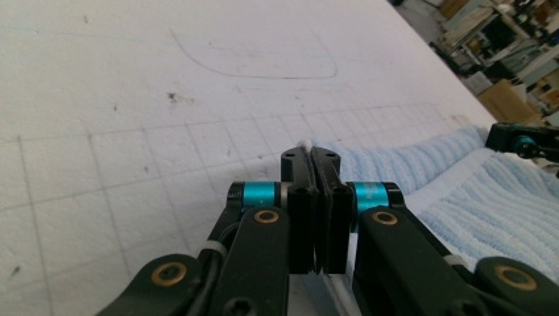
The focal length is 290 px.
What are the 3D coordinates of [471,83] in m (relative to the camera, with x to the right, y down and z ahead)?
(1.996, -0.778, 2.957)

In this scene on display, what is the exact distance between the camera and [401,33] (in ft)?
1.473

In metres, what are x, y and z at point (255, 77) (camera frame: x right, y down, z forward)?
(-0.016, -0.053, 0.185)

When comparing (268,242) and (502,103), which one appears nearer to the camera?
(268,242)

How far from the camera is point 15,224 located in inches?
3.30

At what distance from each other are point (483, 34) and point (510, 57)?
449mm

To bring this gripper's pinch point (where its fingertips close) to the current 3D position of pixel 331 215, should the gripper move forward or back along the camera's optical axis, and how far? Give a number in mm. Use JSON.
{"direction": "back", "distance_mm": 35}

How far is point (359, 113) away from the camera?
0.228 m

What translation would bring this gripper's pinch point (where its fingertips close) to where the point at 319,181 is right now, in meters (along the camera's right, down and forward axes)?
(0.003, 0.000, -0.024)

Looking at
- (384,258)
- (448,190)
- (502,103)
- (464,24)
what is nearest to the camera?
(384,258)

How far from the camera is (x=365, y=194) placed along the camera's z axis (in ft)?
0.269

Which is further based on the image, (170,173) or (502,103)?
(502,103)

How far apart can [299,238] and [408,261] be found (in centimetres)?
3.1

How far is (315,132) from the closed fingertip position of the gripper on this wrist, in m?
0.076

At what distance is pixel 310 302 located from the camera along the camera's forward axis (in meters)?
0.101

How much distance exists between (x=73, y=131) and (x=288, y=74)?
140 millimetres

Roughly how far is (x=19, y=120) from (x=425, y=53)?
0.506m

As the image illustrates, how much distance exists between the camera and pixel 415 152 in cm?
23.1

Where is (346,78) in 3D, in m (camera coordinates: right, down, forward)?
(0.059, -0.071, 0.252)

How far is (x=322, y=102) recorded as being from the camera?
0.689 feet

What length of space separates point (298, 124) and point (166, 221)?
0.334 ft

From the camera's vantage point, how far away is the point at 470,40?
3.388m

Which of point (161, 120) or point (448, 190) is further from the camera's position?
point (448, 190)

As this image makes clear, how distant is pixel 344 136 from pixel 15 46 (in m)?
0.176

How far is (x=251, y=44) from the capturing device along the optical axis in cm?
20.5

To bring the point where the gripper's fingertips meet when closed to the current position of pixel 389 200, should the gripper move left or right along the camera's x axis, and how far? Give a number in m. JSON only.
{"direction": "right", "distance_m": 0.022}

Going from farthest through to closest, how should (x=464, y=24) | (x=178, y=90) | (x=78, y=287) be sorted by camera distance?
(x=464, y=24) → (x=178, y=90) → (x=78, y=287)
